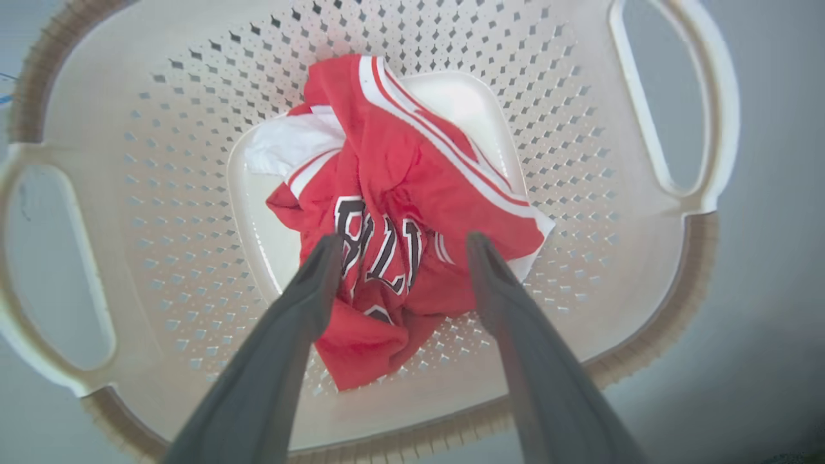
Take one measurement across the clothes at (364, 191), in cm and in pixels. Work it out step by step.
Real span: about 20.0 cm
Opposite edges: (301, 103), (454, 317)
Apparent span = sqrt((454 - 301)^2 + (317 - 103)^2) = 263 px
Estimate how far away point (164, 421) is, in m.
0.148
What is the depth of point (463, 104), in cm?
28.8
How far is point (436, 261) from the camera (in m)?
0.202
